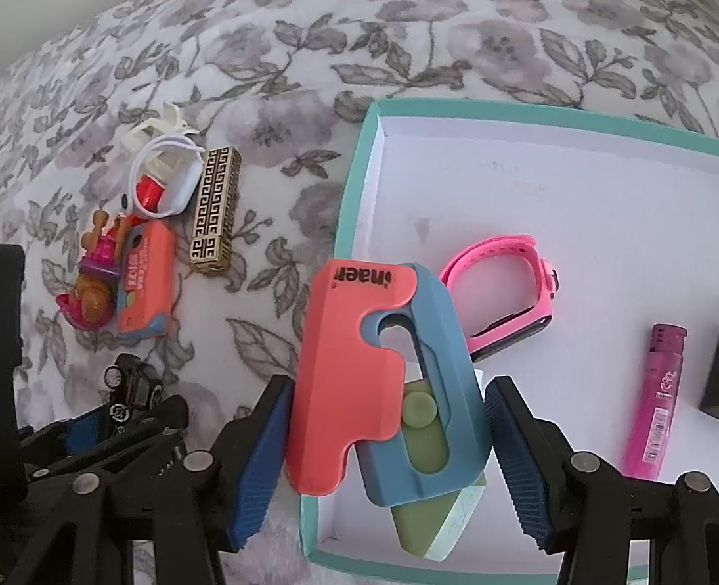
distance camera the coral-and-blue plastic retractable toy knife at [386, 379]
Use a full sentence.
The coral-and-blue plastic retractable toy knife at [386, 379] lies at roughly 10.9 centimeters from the camera.
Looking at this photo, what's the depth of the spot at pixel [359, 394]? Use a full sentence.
The picture puts the spot at pixel [359, 394] at a depth of 10.8 centimeters.
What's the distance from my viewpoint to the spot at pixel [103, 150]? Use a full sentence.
Looking through the camera, the spot at pixel [103, 150] is about 29.8 centimeters away.
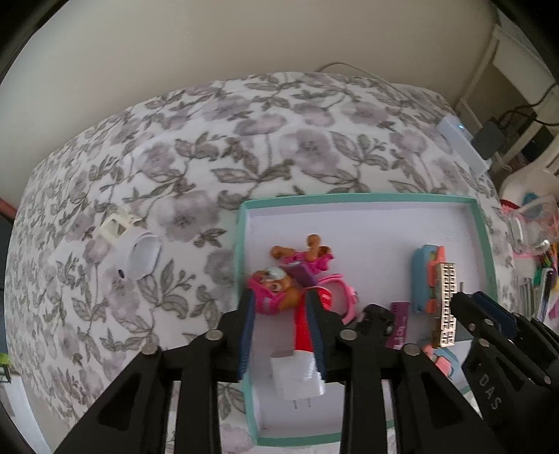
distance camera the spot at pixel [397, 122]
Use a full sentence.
The spot at pixel [397, 122] lies at roughly 26.1 centimeters from the camera.
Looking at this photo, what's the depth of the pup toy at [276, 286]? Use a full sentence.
The picture puts the pup toy at [276, 286] at a depth of 16.5 centimeters.
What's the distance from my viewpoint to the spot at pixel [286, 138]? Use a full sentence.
Looking through the camera, the spot at pixel [286, 138] is about 24.6 centimeters away.
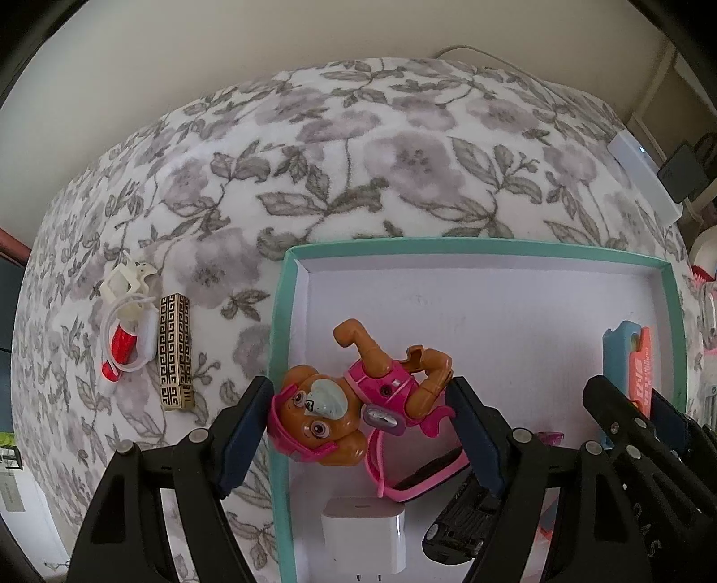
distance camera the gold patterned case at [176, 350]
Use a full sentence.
The gold patterned case at [176, 350] lies at roughly 15.4 centimeters from the camera.
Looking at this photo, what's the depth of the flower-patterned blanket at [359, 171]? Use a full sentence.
The picture puts the flower-patterned blanket at [359, 171] at a depth of 18.4 centimeters.
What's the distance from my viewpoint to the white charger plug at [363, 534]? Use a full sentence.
Looking through the camera, the white charger plug at [363, 534] is about 9.9 centimeters away.
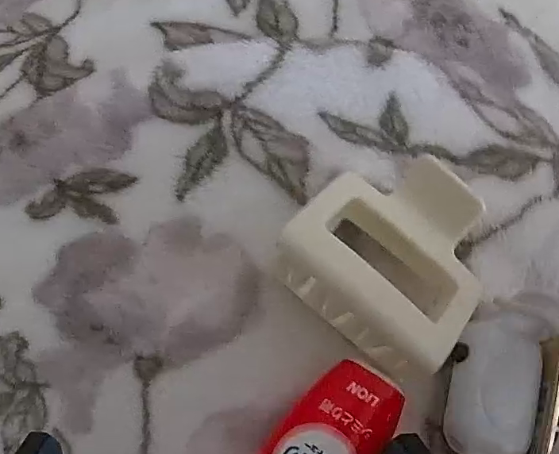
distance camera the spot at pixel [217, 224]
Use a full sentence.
The spot at pixel [217, 224] lies at roughly 14.9 centimeters from the camera.
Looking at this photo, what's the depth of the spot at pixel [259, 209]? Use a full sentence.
The picture puts the spot at pixel [259, 209] at a depth of 15.1 centimeters.
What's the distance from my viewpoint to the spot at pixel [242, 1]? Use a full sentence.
Looking through the camera, the spot at pixel [242, 1] is about 18.3 centimeters away.
